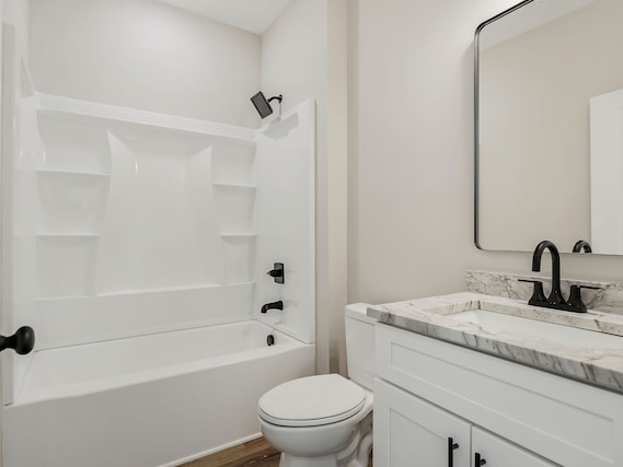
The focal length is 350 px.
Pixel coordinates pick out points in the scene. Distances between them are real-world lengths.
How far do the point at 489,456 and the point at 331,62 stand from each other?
6.68ft

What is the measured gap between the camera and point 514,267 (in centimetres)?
140

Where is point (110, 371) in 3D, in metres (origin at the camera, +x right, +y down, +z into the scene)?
(-1.32, 0.90, 2.24)

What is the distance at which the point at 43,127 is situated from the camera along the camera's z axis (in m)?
2.14

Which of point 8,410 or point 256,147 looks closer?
point 8,410

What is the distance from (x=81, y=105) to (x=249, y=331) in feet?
6.40

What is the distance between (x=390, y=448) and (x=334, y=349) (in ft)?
3.14

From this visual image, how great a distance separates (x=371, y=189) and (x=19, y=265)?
1758mm

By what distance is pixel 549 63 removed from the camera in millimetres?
1294

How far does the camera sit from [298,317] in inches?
90.5

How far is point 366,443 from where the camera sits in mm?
1599

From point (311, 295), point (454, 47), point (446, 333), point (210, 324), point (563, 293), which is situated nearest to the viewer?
point (446, 333)

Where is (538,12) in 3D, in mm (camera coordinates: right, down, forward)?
(851, -831, 1319)

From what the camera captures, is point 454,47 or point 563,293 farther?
point 454,47

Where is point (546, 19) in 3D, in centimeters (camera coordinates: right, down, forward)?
(87, -79, 130)

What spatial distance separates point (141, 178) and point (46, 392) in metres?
1.42

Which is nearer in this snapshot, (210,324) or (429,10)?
(429,10)

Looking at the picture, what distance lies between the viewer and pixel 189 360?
8.25 ft

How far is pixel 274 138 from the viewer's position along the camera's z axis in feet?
8.58

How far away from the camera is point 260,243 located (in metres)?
2.83

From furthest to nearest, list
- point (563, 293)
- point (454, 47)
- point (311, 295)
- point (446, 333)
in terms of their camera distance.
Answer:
point (311, 295)
point (454, 47)
point (563, 293)
point (446, 333)

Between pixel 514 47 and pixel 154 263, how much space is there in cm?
241

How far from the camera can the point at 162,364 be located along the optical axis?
2.41 m
